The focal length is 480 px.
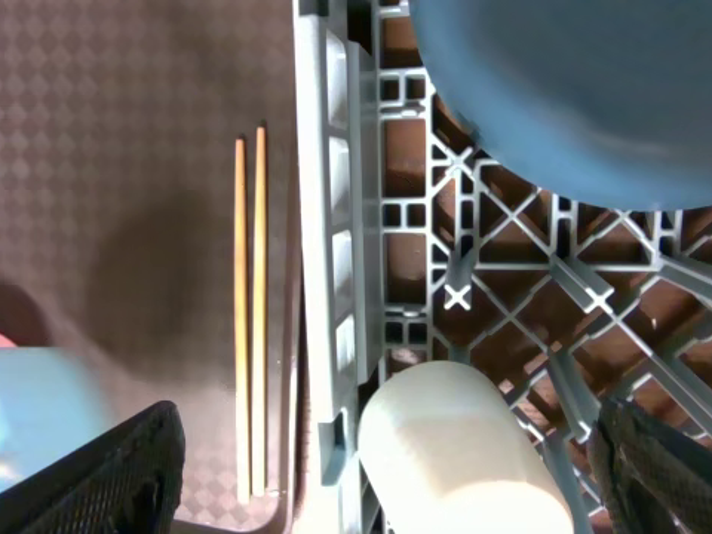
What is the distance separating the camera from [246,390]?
0.316 meters

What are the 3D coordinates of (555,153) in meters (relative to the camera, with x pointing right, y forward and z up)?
(0.070, 0.164, 0.040)

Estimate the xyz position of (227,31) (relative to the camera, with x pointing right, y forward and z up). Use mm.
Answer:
(-73, 279, 135)

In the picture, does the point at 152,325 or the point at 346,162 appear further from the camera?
the point at 152,325

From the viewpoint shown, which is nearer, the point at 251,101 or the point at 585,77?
the point at 585,77

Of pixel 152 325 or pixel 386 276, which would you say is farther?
pixel 152 325

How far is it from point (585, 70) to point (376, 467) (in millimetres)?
173

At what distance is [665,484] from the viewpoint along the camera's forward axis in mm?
71

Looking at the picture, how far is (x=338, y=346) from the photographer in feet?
0.680

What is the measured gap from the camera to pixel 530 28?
149mm

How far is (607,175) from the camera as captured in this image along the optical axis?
0.530 ft

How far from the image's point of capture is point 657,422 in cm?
7.8

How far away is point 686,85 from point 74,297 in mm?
360

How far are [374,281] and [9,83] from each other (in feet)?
0.888

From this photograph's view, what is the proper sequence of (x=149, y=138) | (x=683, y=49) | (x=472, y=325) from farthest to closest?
(x=149, y=138) → (x=472, y=325) → (x=683, y=49)

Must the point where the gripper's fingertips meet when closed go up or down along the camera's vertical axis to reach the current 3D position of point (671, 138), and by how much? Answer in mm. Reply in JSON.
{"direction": "up", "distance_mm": 75}

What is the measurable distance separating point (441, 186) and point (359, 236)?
5.8 centimetres

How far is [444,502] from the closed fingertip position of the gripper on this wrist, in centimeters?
9.4

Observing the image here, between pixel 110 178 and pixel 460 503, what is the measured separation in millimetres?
280

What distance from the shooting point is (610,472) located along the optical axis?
0.087 metres

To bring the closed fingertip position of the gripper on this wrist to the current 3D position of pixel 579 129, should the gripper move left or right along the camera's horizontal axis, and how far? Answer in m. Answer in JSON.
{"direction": "right", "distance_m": 0.069}

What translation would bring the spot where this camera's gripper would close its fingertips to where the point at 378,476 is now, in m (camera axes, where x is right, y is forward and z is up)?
(0.006, 0.110, -0.055)

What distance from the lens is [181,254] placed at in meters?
0.311

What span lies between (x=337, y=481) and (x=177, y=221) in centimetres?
18.8

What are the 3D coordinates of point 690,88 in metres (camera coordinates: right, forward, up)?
(0.101, 0.138, 0.054)

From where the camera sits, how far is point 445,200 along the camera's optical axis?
0.261 metres

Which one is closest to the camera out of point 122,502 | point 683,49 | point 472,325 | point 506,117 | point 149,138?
point 122,502
